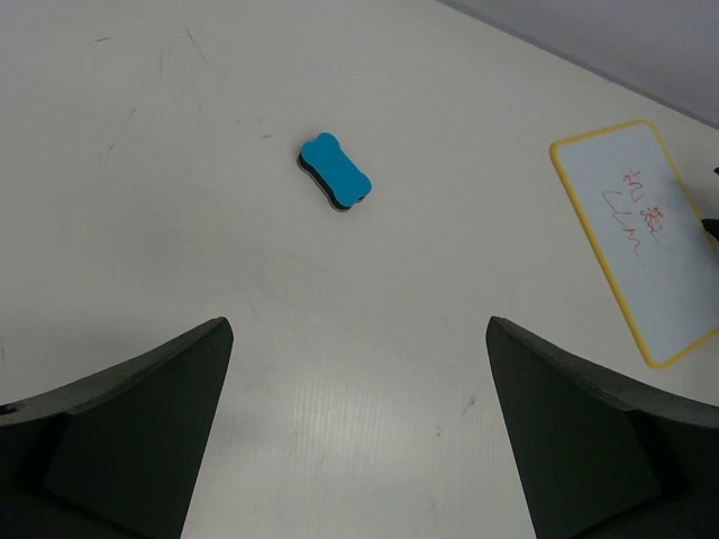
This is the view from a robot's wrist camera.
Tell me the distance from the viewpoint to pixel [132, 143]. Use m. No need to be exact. Approximately 0.37 m.
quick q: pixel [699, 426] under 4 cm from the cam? no
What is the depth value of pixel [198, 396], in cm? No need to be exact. Its depth is about 12 cm.
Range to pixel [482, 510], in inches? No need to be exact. Roughly 16 in from the viewpoint.
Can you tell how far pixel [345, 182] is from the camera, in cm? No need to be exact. I'd estimate 41 cm.
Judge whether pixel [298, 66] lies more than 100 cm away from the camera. no
